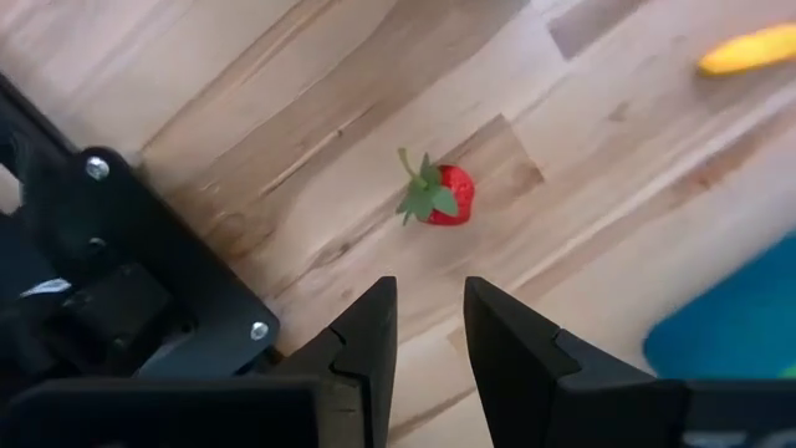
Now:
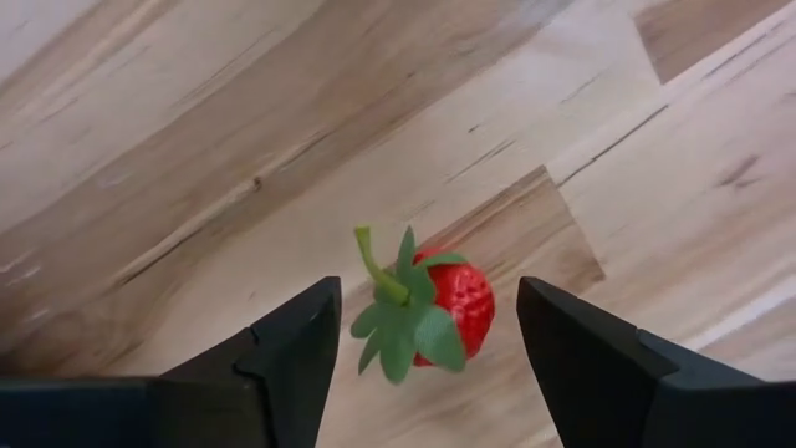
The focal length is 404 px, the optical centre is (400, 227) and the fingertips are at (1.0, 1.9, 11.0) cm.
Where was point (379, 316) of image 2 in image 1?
[413, 201]
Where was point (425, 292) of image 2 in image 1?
[436, 180]
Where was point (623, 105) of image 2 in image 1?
[545, 75]
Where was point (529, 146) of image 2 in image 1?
[491, 103]
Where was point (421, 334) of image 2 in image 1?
[436, 202]
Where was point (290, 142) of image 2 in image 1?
[356, 109]
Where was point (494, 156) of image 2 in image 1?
[471, 110]
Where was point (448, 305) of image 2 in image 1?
[449, 185]
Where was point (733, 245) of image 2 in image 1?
[620, 156]
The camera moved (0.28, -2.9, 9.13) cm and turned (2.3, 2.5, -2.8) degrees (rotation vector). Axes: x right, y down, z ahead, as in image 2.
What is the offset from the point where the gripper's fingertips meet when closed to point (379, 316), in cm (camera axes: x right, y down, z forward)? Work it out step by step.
Match in image 1: (413, 201)
Lens distortion: small
Corrected for the turn = (413, 201) rotated by (-2.3, -2.5, 2.8) degrees = (396, 217)
Shift in y = 217 - 316 = -99 px
Pixels from centre = 217 - 227 = -10 px
Depth = (focal length · move down - pixels from centre · move ahead) / shift = (404 · (-2.9) - (-10) · 9.13) / (-99) = (-1171.6 - (-91.3)) / (-99) = -1080.3 / (-99) = 10.9 cm
Right of the camera = (x - centre x) · depth / focal length = (379 - 400) · 10.9 / 404 = -0.6 cm
Down from the camera = (y - centre y) · depth / focal length = (316 - 227) · 10.9 / 404 = 2.4 cm
From the fingertips = (right, down, depth) - fingertips = (-0.6, 2.4, 10.9) - (1.0, 1.9, 11.0) = (-1.6, 0.5, -0.1) cm
Is that point where the fingertips would close? yes
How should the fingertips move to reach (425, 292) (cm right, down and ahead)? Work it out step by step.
Match in image 1: (436, 180)
Lens distortion: small
Corrected for the turn = (436, 180) rotated by (-2.3, -2.5, 2.8) degrees = (420, 198)
Shift in y = 198 - 292 = -94 px
Pixels from centre = 198 - 227 = -29 px
Depth = (focal length · move down - pixels from centre · move ahead) / shift = (404 · (-2.9) - (-29) · 9.13) / (-94) = (-1171.6 - (-264.77)) / (-94) = -906.83 / (-94) = 9.6 cm
Right of the camera = (x - centre x) · depth / focal length = (425 - 400) · 9.6 / 404 = 0.6 cm
Down from the camera = (y - centre y) · depth / focal length = (292 - 227) · 9.6 / 404 = 1.5 cm
From the fingertips = (right, down, depth) - fingertips = (0.6, 1.5, 9.6) - (1.0, 1.9, 11.0) = (-0.4, -0.4, -1.4) cm
Is that point where the fingertips would close? yes
